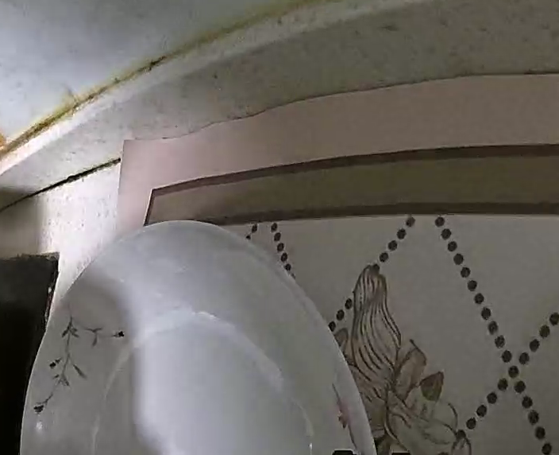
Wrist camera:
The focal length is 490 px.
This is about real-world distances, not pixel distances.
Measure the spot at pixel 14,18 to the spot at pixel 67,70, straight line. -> 4.7 cm
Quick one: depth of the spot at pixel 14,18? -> 18.8 cm
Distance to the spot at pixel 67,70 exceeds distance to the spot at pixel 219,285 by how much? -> 5.7 cm
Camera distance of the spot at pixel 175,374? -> 19.2 cm
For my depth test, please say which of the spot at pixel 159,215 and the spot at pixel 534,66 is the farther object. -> the spot at pixel 159,215
